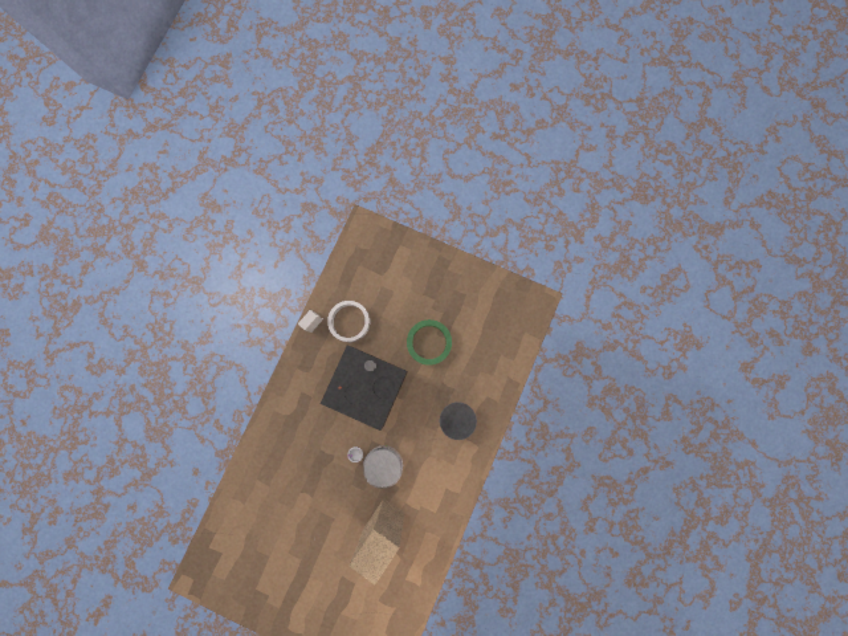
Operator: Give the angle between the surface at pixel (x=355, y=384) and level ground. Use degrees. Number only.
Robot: 8
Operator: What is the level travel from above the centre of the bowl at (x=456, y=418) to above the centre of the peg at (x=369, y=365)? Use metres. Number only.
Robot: 0.219
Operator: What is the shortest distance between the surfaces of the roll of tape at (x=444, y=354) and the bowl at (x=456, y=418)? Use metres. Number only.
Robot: 0.091
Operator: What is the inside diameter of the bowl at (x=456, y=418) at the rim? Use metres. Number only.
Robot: 0.077
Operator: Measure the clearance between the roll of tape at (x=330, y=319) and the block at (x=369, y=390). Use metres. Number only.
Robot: 0.011
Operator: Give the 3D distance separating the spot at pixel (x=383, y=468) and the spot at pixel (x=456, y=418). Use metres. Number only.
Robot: 0.190
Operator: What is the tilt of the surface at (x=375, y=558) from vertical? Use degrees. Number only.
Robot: 90
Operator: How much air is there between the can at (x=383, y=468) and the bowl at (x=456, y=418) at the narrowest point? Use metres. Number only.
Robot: 0.107
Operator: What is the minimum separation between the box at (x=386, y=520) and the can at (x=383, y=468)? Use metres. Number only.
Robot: 0.027
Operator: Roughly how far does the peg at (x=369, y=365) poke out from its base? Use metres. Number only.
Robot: 0.014
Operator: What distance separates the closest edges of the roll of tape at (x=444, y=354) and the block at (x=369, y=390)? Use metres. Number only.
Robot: 0.030
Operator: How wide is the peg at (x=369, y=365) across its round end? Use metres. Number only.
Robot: 0.022
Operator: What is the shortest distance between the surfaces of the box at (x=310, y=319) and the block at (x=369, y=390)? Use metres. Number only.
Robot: 0.094
